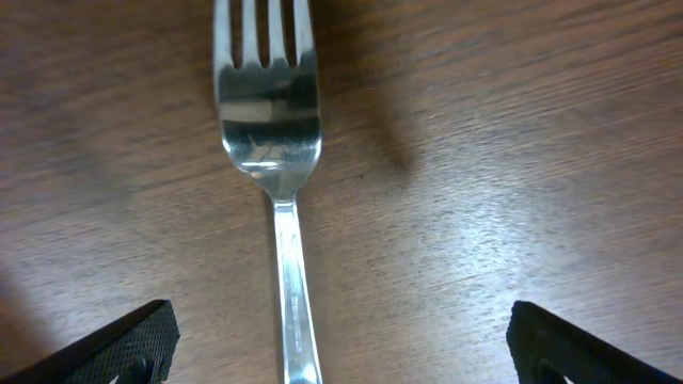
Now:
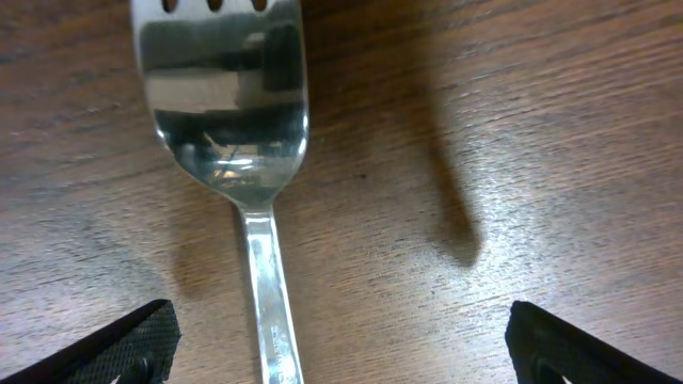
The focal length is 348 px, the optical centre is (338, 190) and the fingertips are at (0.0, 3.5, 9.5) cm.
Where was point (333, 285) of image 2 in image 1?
[340, 264]
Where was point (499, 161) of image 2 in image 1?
[463, 165]
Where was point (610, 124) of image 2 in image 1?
[544, 136]
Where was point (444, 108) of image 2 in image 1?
[418, 126]
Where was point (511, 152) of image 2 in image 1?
[471, 157]
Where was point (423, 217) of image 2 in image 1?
[408, 208]
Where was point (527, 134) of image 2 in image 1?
[482, 145]
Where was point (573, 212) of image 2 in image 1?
[526, 205]
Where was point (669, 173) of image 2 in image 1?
[596, 174]
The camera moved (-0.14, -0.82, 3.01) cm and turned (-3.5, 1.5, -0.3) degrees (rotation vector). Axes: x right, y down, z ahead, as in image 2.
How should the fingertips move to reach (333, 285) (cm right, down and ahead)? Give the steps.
Match in image 1: (340, 264)
Lens distortion: small
Without the rotation = (340, 264) rotated by (3.5, -1.5, 0.3) degrees = (331, 242)
Parallax in y = 242 − 285 = -43 px
Pixels from centre = 242 − 190 = 52 px
Depth = (focal length × move down − pixels from centre × move ahead) ÷ parallax = (348 × (-0.82) − 52 × 3.01) ÷ (-43) = (-285.36 − 156.52) ÷ (-43) = -441.88 ÷ (-43) = 10.3 cm
Right of the camera = (x − centre x) × depth ÷ focal length = (333 − 338) × 10.3 ÷ 348 = -0.1 cm
Down from the camera = (y − centre y) × depth ÷ focal length = (285 − 190) × 10.3 ÷ 348 = 2.8 cm
From the fingertips = (right, down, depth) − fingertips = (-0.1, 2.8, 10.3) − (0.0, 3.5, 9.5) = (-0.1, -0.7, 0.8) cm
Would the fingertips close on that exact spot? maybe
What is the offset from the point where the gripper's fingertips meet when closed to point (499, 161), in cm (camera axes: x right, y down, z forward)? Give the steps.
Match in image 1: (463, 165)
Lens distortion: small
Without the rotation = (463, 165) rotated by (3.5, -1.5, 0.3) degrees = (454, 144)
Parallax in x = 454 − 499 = -45 px
Pixels from centre = 454 − 338 = 116 px
Depth = (focal length × move right − pixels from centre × move ahead) ÷ parallax = (348 × (-0.14) − 116 × 3.01) ÷ (-45) = (-48.72 − 349.16) ÷ (-45) = -397.88 ÷ (-45) = 8.8 cm
Right of the camera = (x − centre x) × depth ÷ focal length = (499 − 338) × 8.8 ÷ 348 = 4.1 cm
Down from the camera = (y − centre y) × depth ÷ focal length = (161 − 190) × 8.8 ÷ 348 = -0.7 cm
From the fingertips = (right, down, depth) − fingertips = (4.1, -0.7, 8.8) − (0.0, 3.5, 9.5) = (4.1, -4.2, -0.7) cm
Would the fingertips close on that exact spot? no
